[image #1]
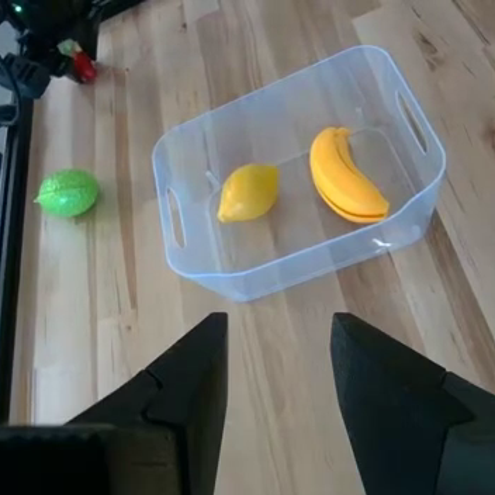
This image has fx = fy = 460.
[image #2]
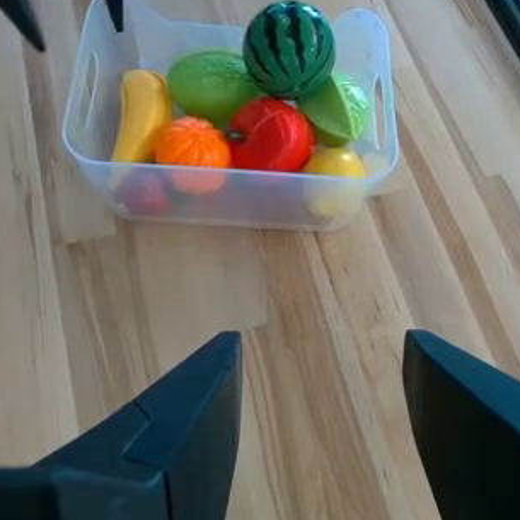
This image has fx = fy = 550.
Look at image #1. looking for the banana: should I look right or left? Right.
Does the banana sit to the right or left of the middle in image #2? Left.
